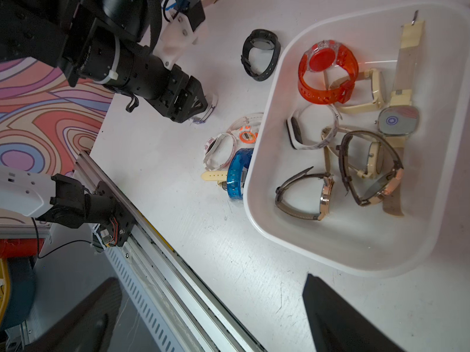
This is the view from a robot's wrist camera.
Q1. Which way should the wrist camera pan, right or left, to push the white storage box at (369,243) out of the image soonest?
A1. left

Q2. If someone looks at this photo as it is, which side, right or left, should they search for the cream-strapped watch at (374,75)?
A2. right

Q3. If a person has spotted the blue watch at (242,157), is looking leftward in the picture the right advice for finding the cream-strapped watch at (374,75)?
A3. no

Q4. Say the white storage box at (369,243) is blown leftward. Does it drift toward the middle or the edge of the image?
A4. the middle

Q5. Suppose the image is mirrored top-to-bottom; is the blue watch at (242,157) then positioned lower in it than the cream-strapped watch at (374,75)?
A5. no

